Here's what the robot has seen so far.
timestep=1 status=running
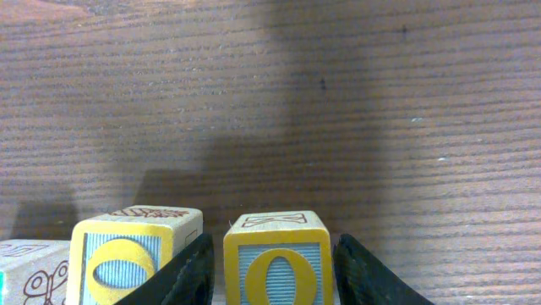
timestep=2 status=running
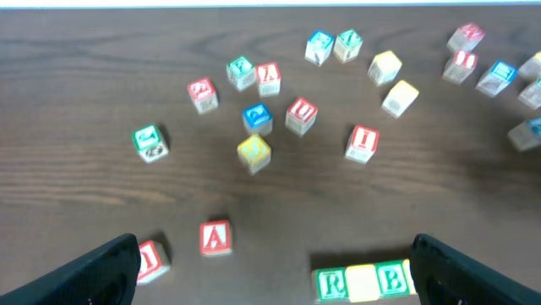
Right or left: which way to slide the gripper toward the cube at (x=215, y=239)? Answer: Compared with the jaws, the cube at (x=215, y=239) is off to the left.
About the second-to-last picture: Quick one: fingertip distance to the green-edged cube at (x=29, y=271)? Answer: The gap from the gripper tips to the green-edged cube at (x=29, y=271) is around 76 millimetres.
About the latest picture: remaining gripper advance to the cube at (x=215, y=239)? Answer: Ignoring sideways offset, the cube at (x=215, y=239) is ahead of the fingertips along the approach axis by 145 millimetres.
